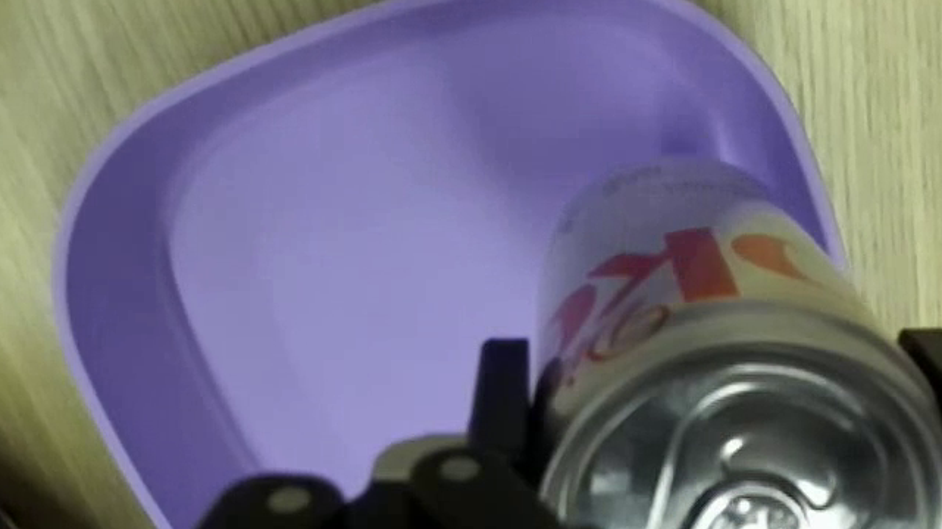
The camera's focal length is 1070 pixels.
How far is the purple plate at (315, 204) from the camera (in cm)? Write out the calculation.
Actual size ~ 17.6 cm
Opposite edges: (77, 378), (754, 57)
Apparent size = sqrt((754 - 77)**2 + (378 - 57)**2) = 749 px
Depth = focal length * actual size / apparent size = 1070 * 17.6 / 749 = 25.1 cm
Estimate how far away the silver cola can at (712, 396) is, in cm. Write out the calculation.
Actual size ~ 5.0 cm
Opposite edges: (542, 402), (927, 390)
Apparent size = sqrt((927 - 542)**2 + (402 - 390)**2) = 385 px
Depth = focal length * actual size / apparent size = 1070 * 5.0 / 385 = 13.9 cm
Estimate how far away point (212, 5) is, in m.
0.255
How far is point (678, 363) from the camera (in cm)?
13.5
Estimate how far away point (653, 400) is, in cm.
13.6
